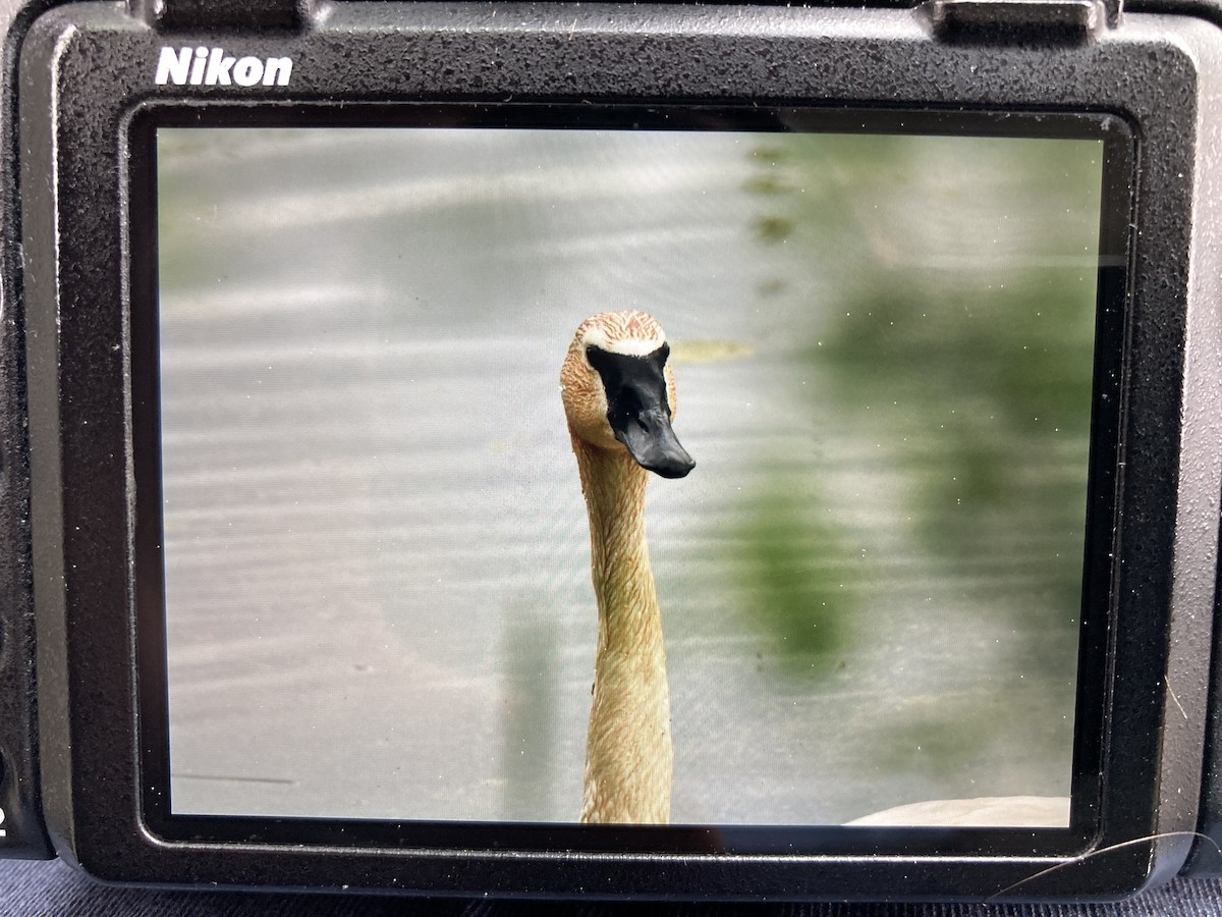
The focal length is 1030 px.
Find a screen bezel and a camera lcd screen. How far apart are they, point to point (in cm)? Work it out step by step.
Screen bezel: pixel (574, 830), depth ~ 7.3 cm
Camera lcd screen: pixel (753, 558), depth ~ 7.2 cm
Difference across the image ~ 2.3 cm
Depth difference = 7.3 - 7.2 = 0.1 cm
Straight-line distance = sqrt(difference across the image**2 + depth difference**2) = sqrt(2.3**2 + 0.1**2) = 2.3 cm
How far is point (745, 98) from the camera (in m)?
0.07
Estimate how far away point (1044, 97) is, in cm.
6.9
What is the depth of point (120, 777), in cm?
7.2
